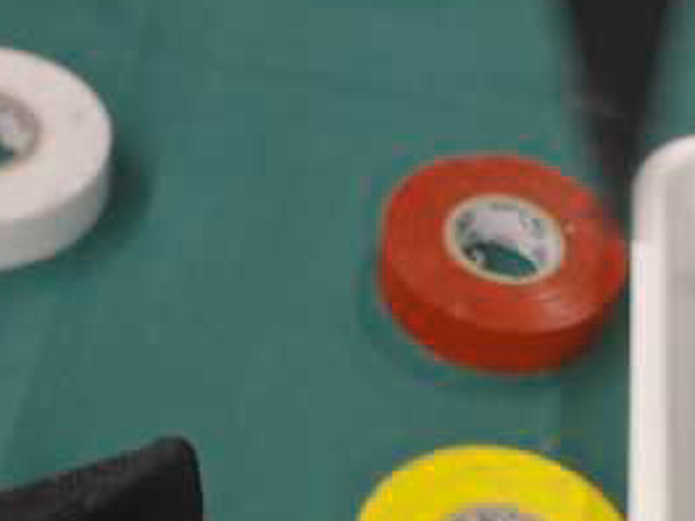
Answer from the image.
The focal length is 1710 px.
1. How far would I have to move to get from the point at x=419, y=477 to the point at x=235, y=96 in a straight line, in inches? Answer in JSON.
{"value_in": 6.6}
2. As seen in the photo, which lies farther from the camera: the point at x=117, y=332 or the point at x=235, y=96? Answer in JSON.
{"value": "point at x=235, y=96"}
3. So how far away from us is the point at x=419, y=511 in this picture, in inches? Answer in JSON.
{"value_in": 16.7}
